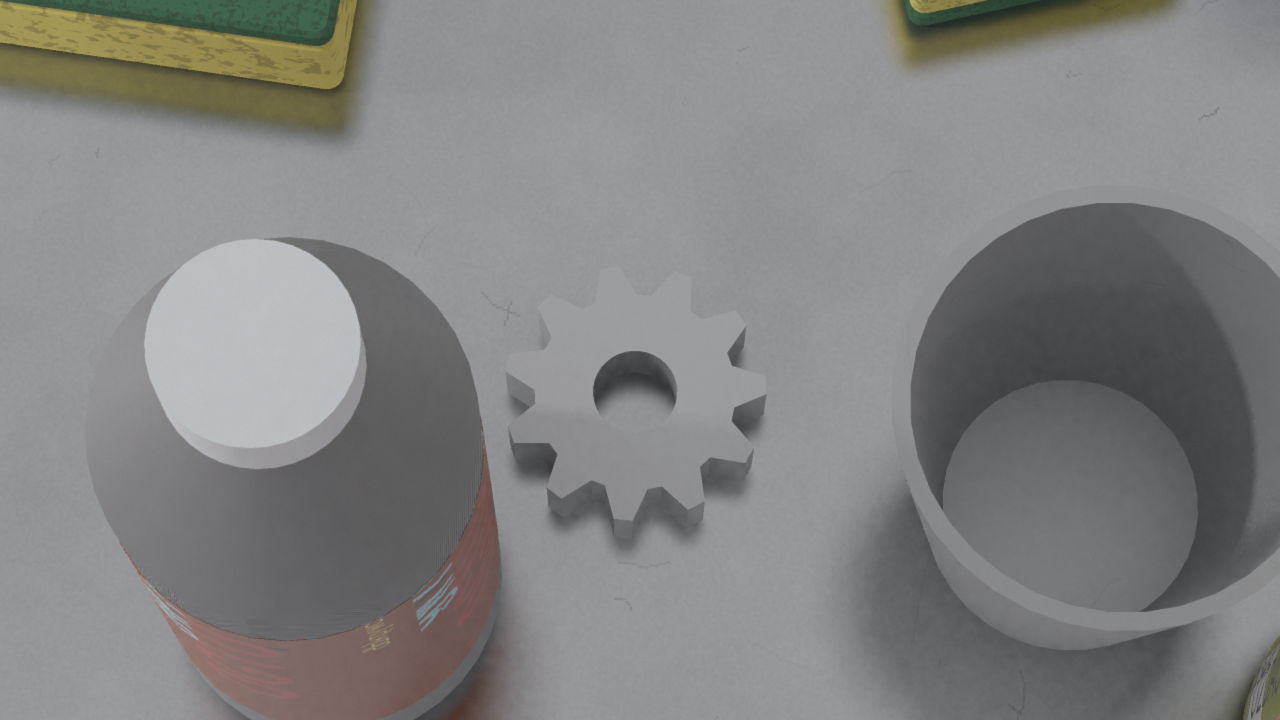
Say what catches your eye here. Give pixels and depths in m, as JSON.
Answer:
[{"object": "bottle", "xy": [301, 480], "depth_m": 0.569}]

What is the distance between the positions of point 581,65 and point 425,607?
0.479ft

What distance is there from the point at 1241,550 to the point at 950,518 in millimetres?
64

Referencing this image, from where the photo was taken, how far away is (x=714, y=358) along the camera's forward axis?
70.5cm

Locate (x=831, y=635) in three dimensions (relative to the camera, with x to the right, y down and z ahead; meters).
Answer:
(0.034, 0.049, 0.708)

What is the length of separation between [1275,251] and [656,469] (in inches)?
4.73

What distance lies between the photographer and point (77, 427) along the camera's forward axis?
71.7 cm

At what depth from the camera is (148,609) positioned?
0.709 m

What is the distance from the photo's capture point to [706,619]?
0.709 meters

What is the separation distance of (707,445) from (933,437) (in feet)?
0.139

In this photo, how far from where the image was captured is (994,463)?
2.337 feet

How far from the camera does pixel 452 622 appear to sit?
0.655m

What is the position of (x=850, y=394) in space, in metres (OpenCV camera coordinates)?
(0.038, 0.006, 0.719)

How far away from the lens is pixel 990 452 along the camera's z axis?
0.713 meters

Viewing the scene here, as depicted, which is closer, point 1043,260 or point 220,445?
point 220,445

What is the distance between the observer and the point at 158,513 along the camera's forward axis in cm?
58.4

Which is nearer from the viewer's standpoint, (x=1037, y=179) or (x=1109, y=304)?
(x=1109, y=304)

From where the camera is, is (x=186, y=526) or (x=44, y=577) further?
(x=44, y=577)
